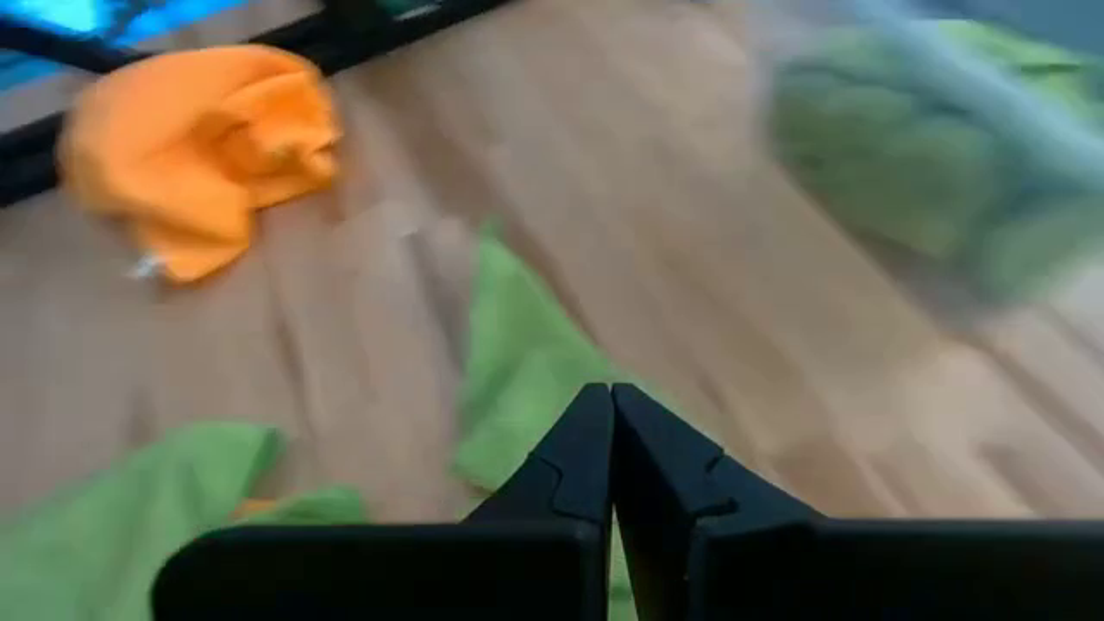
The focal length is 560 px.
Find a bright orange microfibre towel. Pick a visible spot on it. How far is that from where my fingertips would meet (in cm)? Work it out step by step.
Where the fingertips would meet: pixel (616, 407), depth ≈ 10.9 cm
Bright orange microfibre towel: pixel (200, 135), depth ≈ 42.4 cm
Ahead = object depth - fingertip depth = 42.4 - 10.9 = 31.5 cm
Right of the fingertips ≈ -28.7 cm
Down from the fingertips ≈ -15.3 cm
Straight-line distance = √(ahead² + right² + down²) = √(31.5² + (-28.7)² + (-15.3)²) = 45.3 cm
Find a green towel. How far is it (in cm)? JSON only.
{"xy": [535, 359], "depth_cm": 31.7}
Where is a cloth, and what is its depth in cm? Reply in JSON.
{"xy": [90, 544], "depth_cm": 26.0}
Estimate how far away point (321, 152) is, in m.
0.445
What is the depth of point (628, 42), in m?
0.483
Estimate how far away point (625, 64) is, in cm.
47.0
